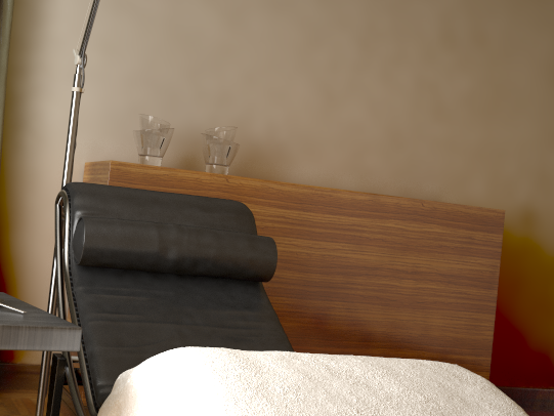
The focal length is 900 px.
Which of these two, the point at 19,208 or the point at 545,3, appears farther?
the point at 545,3

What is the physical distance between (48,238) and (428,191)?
1735 mm

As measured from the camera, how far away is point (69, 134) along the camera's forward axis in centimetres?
278

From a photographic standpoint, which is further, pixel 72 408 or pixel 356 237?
pixel 356 237

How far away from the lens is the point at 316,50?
3.92 m

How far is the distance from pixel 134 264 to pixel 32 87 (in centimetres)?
133

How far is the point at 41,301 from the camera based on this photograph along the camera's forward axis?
346 cm

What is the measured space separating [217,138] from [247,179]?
20cm

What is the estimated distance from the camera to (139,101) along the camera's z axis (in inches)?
142

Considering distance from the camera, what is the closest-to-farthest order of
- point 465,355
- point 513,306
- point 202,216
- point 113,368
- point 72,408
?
point 113,368, point 202,216, point 72,408, point 465,355, point 513,306

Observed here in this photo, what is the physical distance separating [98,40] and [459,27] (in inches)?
66.9

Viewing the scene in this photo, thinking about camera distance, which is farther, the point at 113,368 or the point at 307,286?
the point at 307,286

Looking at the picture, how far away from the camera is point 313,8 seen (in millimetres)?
3911

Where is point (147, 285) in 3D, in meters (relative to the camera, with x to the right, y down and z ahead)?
(-0.35, 0.21, 2.43)

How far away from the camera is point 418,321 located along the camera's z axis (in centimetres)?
365

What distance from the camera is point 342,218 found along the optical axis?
138 inches

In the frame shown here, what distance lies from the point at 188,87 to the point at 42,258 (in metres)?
0.91

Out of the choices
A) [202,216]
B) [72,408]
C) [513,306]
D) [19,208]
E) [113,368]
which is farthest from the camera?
[513,306]

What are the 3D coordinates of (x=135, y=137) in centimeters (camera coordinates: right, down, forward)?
(-52, -26, 330)

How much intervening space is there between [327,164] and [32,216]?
1.29 meters

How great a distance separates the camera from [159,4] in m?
3.62

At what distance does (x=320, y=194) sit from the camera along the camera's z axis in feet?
11.3

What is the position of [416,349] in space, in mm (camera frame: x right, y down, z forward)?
(545, 558, 3646)
